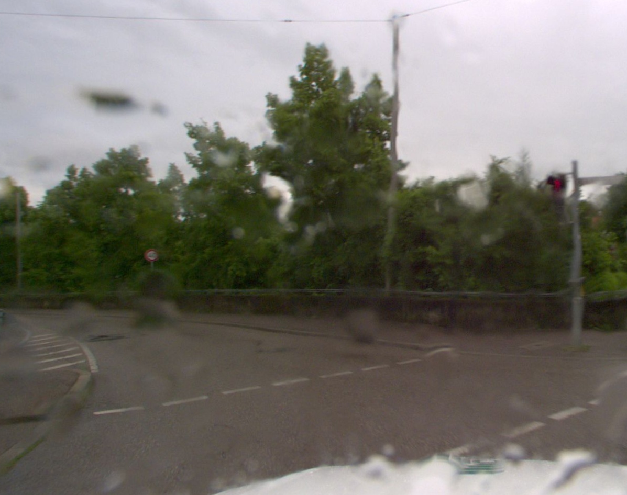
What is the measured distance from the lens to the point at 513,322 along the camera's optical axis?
1176 cm

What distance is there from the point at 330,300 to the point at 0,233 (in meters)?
39.9

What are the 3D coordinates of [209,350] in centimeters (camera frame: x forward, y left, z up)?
(1248, 217, -231)

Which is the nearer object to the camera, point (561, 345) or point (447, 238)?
point (561, 345)

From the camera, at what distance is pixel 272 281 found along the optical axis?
26.0 meters

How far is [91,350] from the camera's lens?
47.9 feet

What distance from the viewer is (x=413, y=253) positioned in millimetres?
13708

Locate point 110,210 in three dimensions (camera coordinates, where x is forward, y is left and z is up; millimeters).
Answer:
(34997, 11386, 2139)

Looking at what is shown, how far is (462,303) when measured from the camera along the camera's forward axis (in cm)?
1245

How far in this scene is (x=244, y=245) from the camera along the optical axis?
26446mm

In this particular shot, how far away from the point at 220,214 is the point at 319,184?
9.17m

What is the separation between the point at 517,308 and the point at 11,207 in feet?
149

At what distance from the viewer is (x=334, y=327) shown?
47.3 ft

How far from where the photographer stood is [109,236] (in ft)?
112

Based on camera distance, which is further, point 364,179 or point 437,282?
point 364,179

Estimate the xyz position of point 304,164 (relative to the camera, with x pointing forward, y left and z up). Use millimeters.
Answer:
(18968, 117, 2917)

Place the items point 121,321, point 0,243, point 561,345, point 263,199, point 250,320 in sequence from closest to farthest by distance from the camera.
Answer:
point 561,345 → point 250,320 → point 121,321 → point 263,199 → point 0,243

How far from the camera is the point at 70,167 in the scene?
42281 mm

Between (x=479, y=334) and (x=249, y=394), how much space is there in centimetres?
583

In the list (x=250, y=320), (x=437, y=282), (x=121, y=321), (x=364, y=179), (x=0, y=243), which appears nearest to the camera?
(x=437, y=282)

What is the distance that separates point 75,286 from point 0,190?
1364 centimetres

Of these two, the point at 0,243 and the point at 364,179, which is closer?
the point at 364,179

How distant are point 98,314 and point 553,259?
82.4 feet
